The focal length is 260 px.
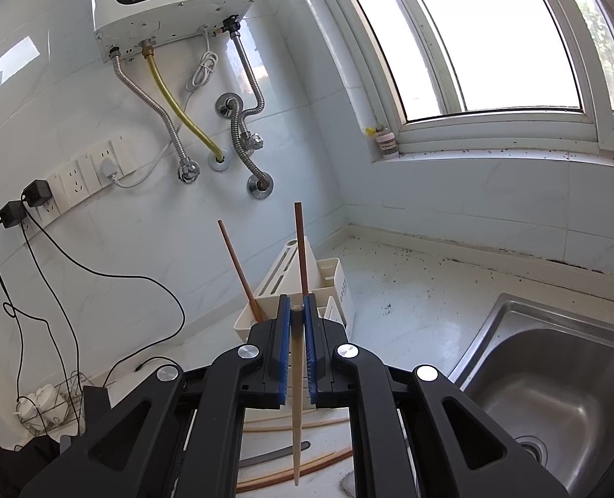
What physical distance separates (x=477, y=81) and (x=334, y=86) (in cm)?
33.1

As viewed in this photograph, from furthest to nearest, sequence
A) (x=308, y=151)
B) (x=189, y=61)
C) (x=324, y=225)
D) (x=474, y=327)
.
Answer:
(x=324, y=225), (x=308, y=151), (x=189, y=61), (x=474, y=327)

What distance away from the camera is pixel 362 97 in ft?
1.723

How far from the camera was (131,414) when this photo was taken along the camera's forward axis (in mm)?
48

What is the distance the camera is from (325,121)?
2.004 feet

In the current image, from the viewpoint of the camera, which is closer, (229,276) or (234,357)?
(234,357)

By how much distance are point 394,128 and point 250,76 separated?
0.351 meters

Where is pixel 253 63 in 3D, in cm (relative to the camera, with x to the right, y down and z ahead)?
(-12.9, -45.9, 51.1)

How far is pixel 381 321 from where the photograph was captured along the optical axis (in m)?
0.424

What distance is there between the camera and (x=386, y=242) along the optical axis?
64.8 cm

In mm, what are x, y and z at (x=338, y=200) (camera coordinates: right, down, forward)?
(89, -137, 726)

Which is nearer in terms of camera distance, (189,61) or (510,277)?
(510,277)

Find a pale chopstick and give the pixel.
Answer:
[296,414]

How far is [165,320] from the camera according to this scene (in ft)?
1.728

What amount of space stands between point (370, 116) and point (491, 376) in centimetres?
58.4

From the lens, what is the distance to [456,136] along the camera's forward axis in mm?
421

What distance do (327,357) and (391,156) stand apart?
555 millimetres

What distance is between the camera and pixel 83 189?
370 mm
